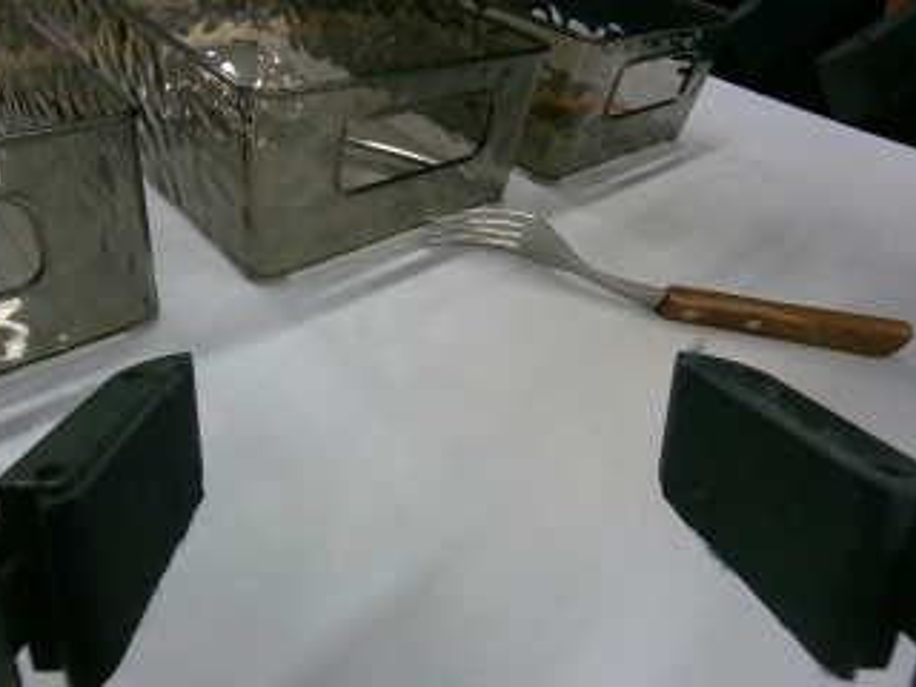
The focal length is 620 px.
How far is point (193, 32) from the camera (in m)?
0.43
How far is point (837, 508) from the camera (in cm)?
6.6
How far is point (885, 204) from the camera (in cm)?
38.3
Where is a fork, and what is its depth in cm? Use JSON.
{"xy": [516, 233], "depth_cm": 29.4}
